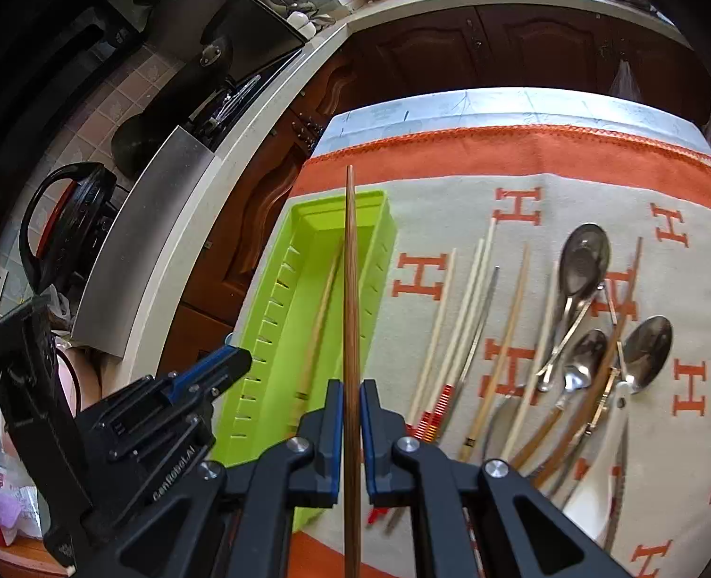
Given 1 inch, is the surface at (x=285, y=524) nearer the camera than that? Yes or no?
no
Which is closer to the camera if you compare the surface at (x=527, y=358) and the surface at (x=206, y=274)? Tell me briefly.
The surface at (x=527, y=358).
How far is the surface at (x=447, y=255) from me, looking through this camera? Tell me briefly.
Looks like 9.8 inches.
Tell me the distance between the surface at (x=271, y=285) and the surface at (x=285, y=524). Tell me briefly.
Straight line: 10.1 inches.
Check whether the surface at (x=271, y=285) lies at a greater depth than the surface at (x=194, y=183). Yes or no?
no
